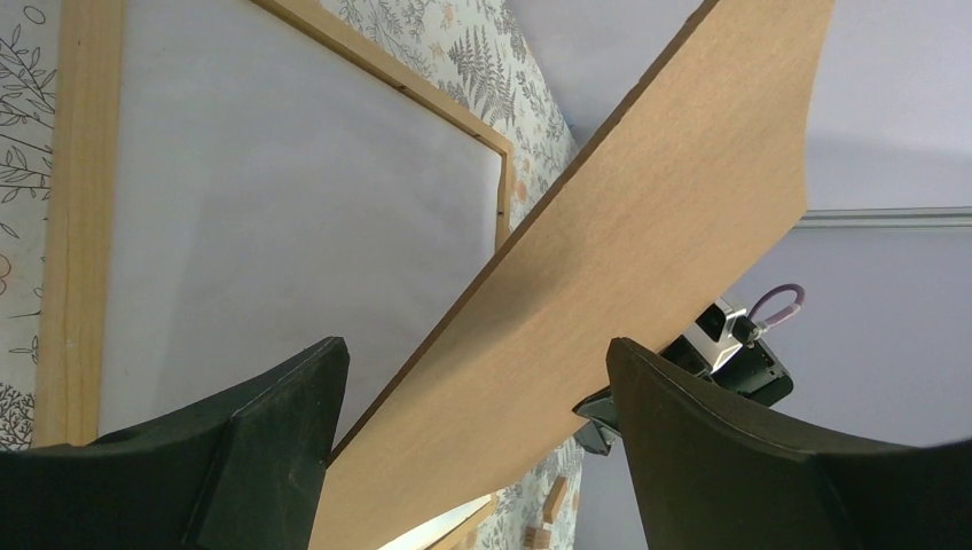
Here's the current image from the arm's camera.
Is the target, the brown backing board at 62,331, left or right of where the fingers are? left
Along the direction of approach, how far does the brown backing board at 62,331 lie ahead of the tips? about 29 millimeters
